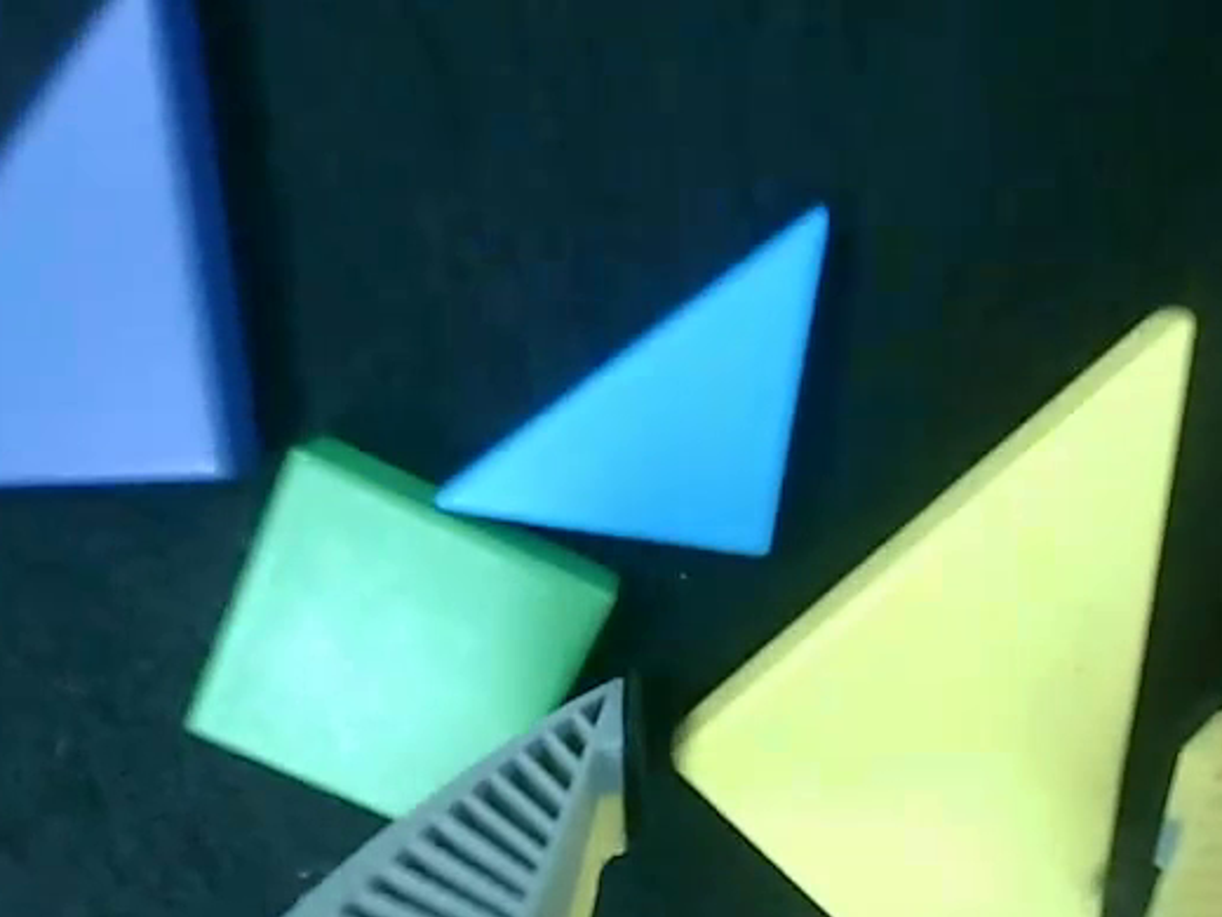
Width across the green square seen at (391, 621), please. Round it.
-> 3 cm
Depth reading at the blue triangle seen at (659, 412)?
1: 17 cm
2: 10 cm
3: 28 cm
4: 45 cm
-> 2
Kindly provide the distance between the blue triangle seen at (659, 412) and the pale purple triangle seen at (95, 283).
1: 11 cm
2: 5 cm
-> 2
